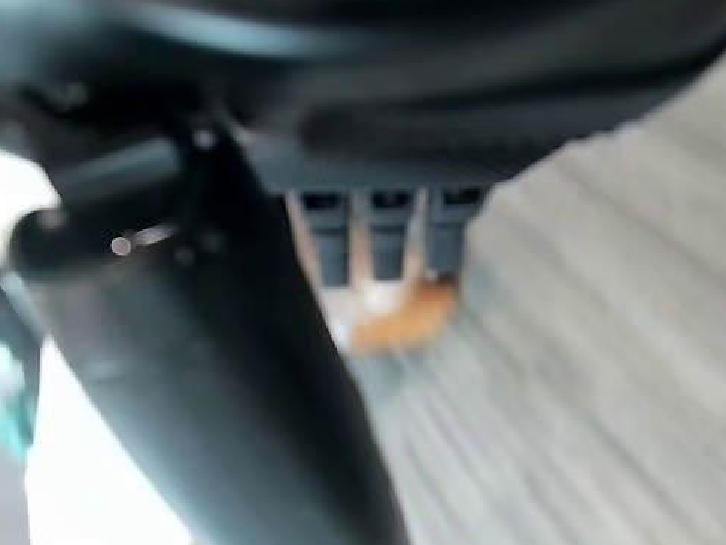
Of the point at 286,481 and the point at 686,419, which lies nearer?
the point at 286,481

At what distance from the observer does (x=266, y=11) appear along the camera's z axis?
5.8 cm

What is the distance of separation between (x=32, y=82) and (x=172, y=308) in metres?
0.036

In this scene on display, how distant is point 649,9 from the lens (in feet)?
0.201

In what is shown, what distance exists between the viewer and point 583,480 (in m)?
0.689

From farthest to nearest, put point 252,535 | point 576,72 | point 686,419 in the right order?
point 686,419 → point 252,535 → point 576,72

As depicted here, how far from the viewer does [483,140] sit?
0.082m

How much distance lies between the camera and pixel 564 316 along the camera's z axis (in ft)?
2.438

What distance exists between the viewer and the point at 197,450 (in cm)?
8.4

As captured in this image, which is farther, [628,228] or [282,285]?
[628,228]

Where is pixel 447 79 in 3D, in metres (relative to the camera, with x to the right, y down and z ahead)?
(0.013, -0.028, 0.067)

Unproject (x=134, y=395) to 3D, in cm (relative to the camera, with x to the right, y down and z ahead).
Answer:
(-3.9, 2.1, 7.8)

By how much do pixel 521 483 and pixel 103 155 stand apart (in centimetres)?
87.1

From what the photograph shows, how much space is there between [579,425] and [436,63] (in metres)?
0.776

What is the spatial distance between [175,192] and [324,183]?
3.8cm

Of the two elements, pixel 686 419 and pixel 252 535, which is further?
pixel 686 419

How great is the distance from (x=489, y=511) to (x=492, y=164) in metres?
0.891

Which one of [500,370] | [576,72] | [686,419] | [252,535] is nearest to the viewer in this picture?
[576,72]

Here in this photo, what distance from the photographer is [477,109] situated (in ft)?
0.240

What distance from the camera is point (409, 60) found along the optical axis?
0.209ft

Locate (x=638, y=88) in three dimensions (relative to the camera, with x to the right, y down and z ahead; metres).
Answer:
(0.045, -0.030, 0.072)

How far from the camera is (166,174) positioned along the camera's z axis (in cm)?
6.7

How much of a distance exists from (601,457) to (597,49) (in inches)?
30.08
